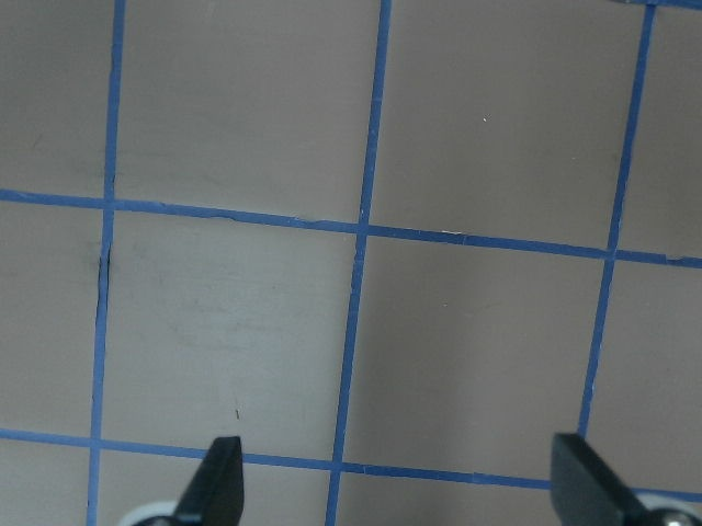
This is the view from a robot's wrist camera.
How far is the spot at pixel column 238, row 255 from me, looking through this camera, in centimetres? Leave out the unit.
48.7
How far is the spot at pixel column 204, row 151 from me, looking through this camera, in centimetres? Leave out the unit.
47.6
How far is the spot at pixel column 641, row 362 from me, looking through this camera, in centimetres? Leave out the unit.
50.1
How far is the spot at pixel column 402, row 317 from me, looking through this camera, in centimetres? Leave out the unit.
49.4
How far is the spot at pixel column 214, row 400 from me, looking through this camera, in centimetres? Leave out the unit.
50.1
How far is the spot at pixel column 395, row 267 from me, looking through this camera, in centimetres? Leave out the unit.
48.9
